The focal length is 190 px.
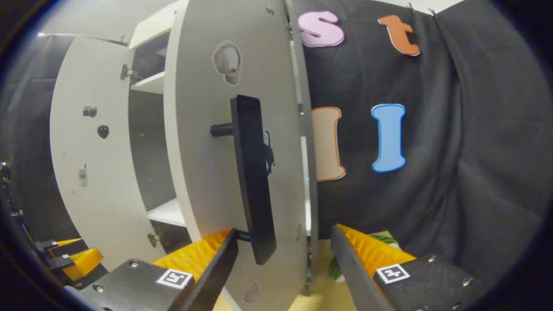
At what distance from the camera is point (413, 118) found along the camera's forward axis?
0.583 m

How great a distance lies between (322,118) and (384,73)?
336 mm

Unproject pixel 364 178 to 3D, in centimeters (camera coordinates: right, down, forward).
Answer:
(34.3, 10.4, 67.2)

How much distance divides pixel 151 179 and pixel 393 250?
2.063 ft

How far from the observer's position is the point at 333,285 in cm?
45.5

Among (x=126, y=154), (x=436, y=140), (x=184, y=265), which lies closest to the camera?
(x=184, y=265)

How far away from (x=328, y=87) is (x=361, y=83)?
0.132 metres

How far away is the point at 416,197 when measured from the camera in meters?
0.630

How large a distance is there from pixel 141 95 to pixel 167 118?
1.780 ft

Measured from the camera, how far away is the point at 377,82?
587mm

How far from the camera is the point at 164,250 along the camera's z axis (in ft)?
1.550

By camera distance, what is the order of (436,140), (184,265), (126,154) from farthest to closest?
(436,140), (126,154), (184,265)

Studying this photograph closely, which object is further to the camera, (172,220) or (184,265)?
(172,220)

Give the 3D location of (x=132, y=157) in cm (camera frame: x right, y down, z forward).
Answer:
(-42.1, 0.9, 42.7)

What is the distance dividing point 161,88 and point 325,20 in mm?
693

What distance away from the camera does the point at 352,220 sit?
0.715 meters

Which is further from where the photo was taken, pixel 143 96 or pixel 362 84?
pixel 362 84

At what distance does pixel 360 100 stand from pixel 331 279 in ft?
2.414

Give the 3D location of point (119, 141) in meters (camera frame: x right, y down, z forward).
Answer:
(-0.422, -0.041, 0.368)

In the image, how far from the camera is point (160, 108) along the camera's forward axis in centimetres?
56.3

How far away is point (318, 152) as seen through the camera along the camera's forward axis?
682 millimetres

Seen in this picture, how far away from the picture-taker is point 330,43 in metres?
0.582

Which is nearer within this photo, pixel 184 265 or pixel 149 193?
pixel 184 265
